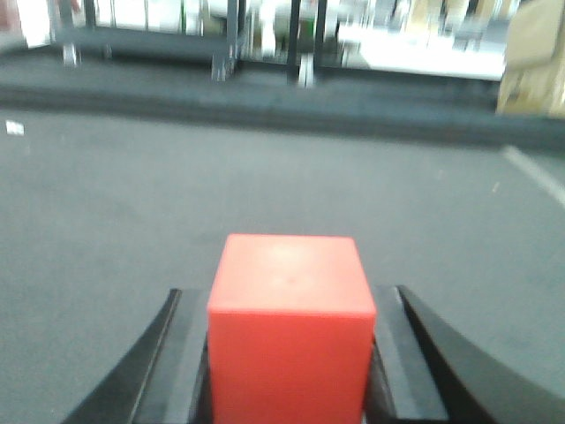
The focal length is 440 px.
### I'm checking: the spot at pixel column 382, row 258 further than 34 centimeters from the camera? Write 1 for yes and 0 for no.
1

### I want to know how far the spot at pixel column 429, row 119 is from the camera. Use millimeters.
932 millimeters

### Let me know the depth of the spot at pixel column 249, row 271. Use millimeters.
95 millimeters

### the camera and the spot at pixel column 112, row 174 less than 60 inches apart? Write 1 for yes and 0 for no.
1

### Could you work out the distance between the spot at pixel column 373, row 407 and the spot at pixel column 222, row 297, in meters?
0.037 meters

